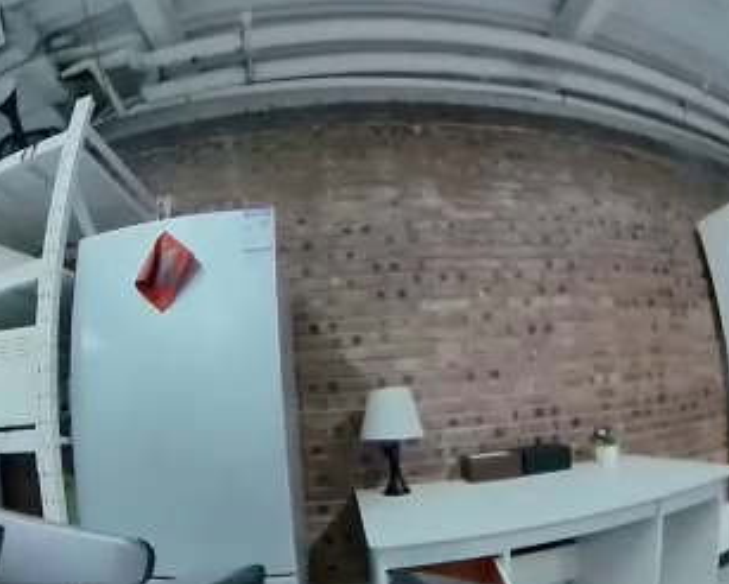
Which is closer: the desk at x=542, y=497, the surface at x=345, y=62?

the desk at x=542, y=497

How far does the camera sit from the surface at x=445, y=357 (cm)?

139.7 cm

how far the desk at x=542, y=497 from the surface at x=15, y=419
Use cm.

146.6 cm

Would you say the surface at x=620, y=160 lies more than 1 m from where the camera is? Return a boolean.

true

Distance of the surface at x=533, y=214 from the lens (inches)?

66.2 in

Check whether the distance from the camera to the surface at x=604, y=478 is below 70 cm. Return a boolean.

false

